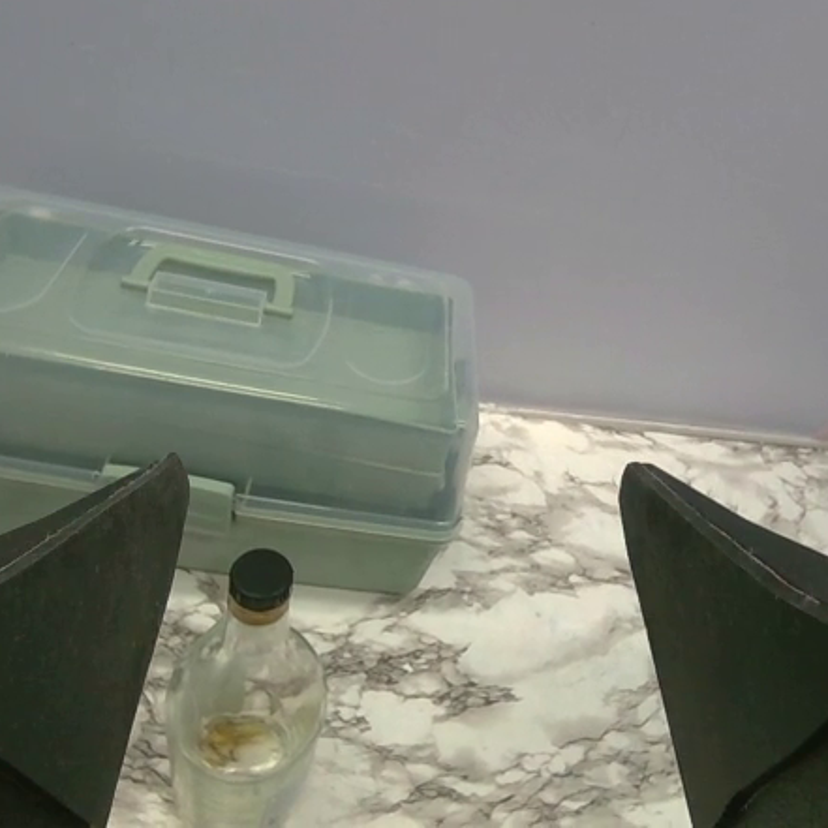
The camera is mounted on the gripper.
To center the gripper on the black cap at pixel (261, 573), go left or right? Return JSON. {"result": "left"}
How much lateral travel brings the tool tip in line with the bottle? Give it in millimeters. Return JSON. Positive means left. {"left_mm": 89}
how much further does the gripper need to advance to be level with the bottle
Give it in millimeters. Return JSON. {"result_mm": 41}
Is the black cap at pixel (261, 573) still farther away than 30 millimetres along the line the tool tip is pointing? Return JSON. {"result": true}
